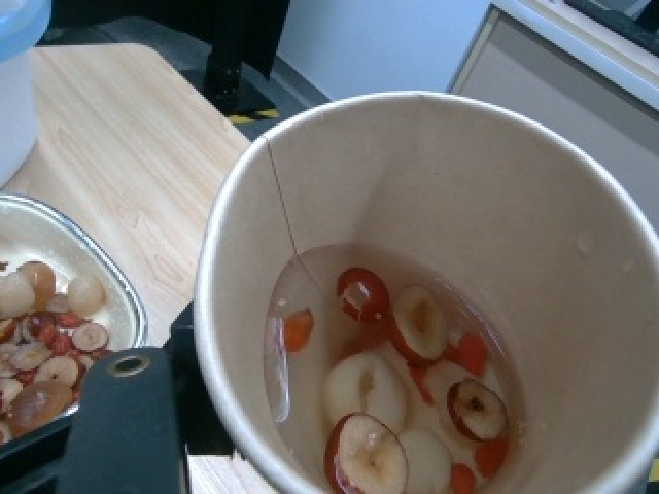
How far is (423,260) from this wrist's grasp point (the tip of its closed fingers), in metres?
0.03

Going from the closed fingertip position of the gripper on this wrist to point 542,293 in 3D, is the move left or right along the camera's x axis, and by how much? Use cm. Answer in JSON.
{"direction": "right", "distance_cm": 3.2}

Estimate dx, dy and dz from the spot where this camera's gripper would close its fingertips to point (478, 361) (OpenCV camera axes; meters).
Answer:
(0.024, 0.024, 0.014)

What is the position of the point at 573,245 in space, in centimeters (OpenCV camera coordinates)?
(5.2, 0.0, 9.0)

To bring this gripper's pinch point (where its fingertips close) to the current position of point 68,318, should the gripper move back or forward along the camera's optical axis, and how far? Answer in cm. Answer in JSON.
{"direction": "forward", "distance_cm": 12.6}

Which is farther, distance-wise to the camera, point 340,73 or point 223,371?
point 340,73

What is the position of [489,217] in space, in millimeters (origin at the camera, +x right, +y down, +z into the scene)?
(42, -8, 114)

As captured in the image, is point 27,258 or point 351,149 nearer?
point 351,149

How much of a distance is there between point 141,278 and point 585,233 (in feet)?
1.22

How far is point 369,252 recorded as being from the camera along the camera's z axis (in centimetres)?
13.5

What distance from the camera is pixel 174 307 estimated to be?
380mm

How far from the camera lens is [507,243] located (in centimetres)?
11.2

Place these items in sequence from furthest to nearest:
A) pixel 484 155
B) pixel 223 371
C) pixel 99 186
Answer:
1. pixel 99 186
2. pixel 484 155
3. pixel 223 371

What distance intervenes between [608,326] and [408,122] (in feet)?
0.20

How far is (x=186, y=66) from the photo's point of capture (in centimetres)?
166.5

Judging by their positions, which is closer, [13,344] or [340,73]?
[13,344]

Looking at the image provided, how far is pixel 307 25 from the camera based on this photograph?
5.723 ft

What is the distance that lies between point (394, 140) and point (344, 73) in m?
1.73

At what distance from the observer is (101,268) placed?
0.24 meters

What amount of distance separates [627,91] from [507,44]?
1.190 feet

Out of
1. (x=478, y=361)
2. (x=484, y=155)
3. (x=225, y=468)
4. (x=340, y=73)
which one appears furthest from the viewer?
(x=340, y=73)

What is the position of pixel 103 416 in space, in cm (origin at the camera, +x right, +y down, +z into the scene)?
(-2.9, 2.2, 6.0)

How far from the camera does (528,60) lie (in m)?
1.25

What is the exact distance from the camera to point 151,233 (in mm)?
427

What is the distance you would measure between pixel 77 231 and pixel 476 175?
222 mm

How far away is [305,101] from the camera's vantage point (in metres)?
1.90

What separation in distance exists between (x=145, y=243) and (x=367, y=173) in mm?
350
